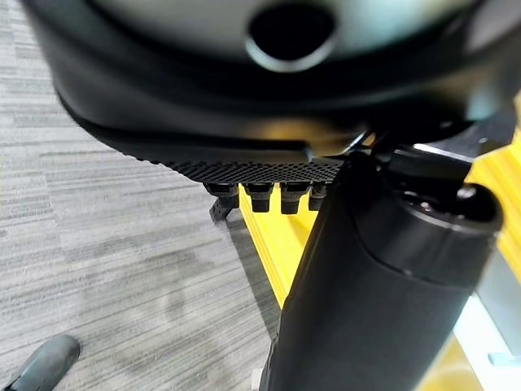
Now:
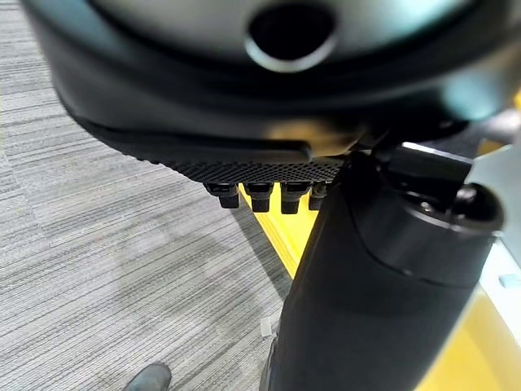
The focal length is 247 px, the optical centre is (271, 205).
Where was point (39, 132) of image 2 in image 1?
[80, 164]
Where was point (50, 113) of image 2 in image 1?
[93, 148]
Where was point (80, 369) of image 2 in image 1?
out of view
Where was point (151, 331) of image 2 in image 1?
[145, 368]
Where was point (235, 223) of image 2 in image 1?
[240, 268]
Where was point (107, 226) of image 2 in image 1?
[123, 257]
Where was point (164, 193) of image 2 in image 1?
[180, 232]
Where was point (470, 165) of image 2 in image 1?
on the gripper
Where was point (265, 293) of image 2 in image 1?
[259, 343]
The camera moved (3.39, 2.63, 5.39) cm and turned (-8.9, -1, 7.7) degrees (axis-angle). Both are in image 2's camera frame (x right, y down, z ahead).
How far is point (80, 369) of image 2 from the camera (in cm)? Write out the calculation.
Same point in image 1: out of view, so can't triangulate
Depth by eye ~ 42.3 cm
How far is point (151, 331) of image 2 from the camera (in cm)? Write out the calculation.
Same point in image 1: (145, 368)
Lens distortion: small
Without the rotation = (145, 368) rotated by (8.9, 1, -7.7) degrees = (179, 330)
Disparity in x = 179 - 151 = 28 px
Pixels from centre = 179 - 271 = -92 px
Depth = (focal length * move right - pixels from centre * move ahead) / disparity = (247 * 3.39 - (-92) * 5.39) / 28 = (837.33 - (-495.88)) / 28 = 1333.21 / 28 = 47.6 cm
